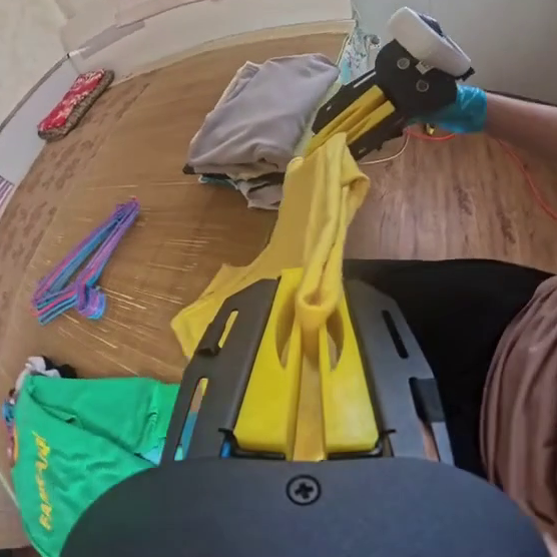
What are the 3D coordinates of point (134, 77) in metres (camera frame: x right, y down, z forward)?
(-0.907, -1.176, 1.335)

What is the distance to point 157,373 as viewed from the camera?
0.521 metres

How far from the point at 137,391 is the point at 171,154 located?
68.2 cm

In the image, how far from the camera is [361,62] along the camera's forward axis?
1.037 metres

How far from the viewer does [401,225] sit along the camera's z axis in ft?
3.483

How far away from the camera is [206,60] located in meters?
1.082

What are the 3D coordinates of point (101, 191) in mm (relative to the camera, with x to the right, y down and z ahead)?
(-633, -294, 876)

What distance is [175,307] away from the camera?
0.567 meters

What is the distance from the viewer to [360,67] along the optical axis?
1.026 meters

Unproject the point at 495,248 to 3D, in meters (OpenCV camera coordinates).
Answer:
(0.851, -0.112, 0.902)

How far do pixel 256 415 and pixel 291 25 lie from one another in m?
1.554

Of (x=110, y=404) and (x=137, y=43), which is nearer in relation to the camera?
(x=110, y=404)

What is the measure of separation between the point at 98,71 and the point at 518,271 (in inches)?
92.46

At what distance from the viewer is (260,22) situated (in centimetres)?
104.8

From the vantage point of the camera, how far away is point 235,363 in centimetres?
8.1

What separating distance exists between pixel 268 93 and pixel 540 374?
2.069 ft

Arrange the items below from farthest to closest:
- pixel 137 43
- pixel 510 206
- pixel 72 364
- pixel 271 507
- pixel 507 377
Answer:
pixel 137 43
pixel 510 206
pixel 72 364
pixel 507 377
pixel 271 507

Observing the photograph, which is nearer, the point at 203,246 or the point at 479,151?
the point at 203,246

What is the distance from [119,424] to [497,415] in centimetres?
61.5

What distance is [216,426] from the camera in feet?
0.216

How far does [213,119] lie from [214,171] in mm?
105

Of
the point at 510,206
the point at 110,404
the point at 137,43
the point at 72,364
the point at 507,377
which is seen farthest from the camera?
the point at 137,43

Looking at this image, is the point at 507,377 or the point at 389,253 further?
the point at 389,253
